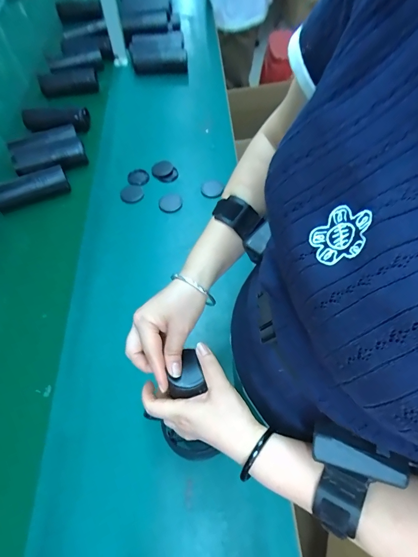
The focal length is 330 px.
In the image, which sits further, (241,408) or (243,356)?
(243,356)

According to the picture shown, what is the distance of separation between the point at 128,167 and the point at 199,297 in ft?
2.202

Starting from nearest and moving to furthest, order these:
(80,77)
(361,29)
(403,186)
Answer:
(403,186) → (361,29) → (80,77)

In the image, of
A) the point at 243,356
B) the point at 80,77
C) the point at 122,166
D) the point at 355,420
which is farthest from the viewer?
the point at 80,77

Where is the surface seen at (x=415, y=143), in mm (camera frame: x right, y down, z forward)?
(106, -70, 168)

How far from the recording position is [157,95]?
1035 mm

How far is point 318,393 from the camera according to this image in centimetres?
27.0

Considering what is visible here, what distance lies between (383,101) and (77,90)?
1.091 meters

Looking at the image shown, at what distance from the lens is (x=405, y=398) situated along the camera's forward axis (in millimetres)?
152

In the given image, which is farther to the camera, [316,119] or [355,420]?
[355,420]

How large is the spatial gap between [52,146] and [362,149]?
0.798 meters

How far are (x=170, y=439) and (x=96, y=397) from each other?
0.197m

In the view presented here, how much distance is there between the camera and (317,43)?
0.266 metres

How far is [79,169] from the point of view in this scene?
2.682ft

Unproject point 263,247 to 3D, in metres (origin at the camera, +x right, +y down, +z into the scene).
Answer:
(0.060, -0.034, 0.362)

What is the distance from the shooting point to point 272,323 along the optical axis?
0.993 feet

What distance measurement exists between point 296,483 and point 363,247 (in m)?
0.224

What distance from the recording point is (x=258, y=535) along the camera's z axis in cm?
41.9

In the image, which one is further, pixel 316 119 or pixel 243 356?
pixel 243 356

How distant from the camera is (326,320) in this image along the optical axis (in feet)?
0.609

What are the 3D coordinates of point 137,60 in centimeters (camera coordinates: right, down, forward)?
(-24.8, -75.1, 112.5)

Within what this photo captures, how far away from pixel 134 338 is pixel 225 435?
0.459 ft

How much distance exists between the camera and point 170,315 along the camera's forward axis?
13.74 inches
